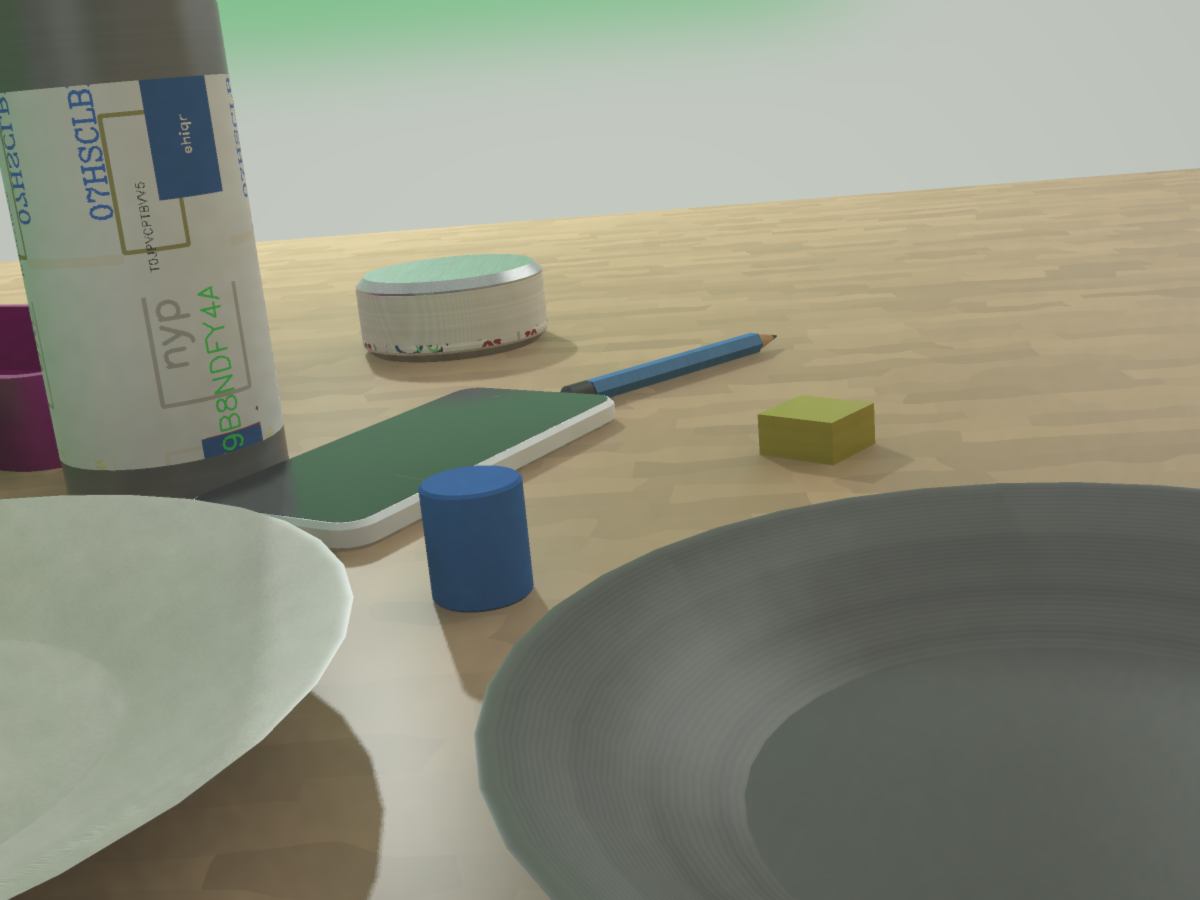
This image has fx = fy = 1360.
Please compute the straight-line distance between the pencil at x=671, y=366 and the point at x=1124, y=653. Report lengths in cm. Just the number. 27.8
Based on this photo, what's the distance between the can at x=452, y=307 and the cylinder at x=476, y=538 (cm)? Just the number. 28.5
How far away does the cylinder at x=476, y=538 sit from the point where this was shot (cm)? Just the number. 30.8
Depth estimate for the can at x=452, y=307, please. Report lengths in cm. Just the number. 57.9
